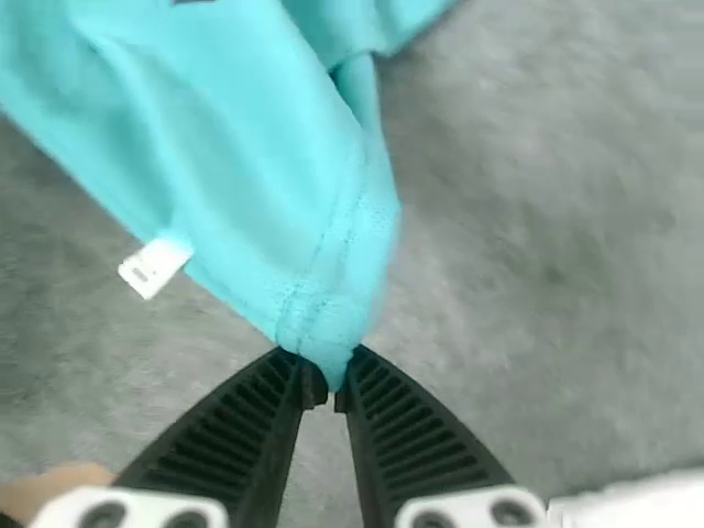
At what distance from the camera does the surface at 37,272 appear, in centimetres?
approximately 24.1 cm
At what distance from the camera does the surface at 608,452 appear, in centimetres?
approximately 29.4 cm
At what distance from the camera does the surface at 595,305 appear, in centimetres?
approximately 27.5 cm
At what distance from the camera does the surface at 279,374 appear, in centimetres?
approximately 11.7 cm
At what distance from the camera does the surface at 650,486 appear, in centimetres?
approximately 28.2 cm
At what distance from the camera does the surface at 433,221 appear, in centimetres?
approximately 25.6 cm
